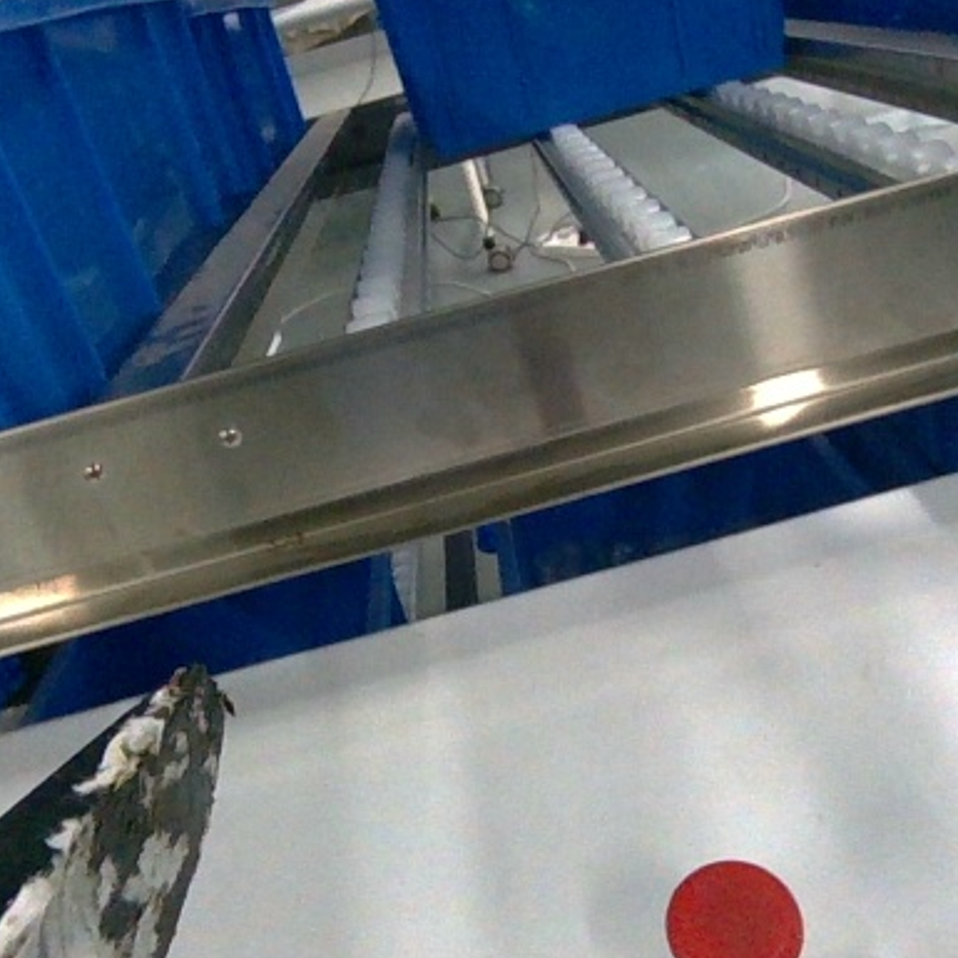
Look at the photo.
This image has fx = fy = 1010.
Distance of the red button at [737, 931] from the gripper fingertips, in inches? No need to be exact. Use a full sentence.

The distance separating the red button at [737, 931] from the fingertips is 8 inches.

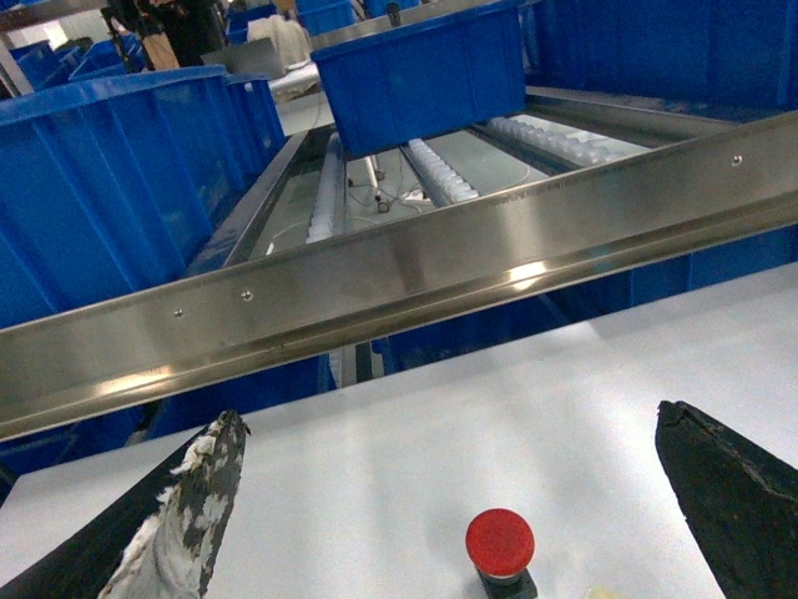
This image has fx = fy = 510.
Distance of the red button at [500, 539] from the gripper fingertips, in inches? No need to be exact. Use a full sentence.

The distance separating the red button at [500, 539] from the fingertips is 8 inches.

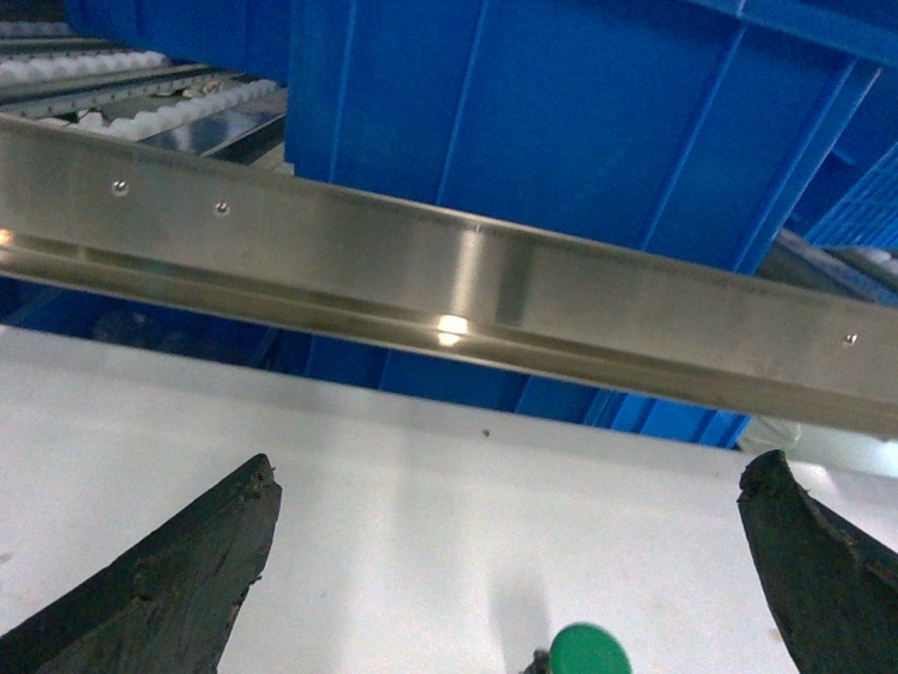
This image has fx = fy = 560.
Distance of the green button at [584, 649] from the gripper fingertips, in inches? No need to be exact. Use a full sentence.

The distance separating the green button at [584, 649] from the fingertips is 7 inches.

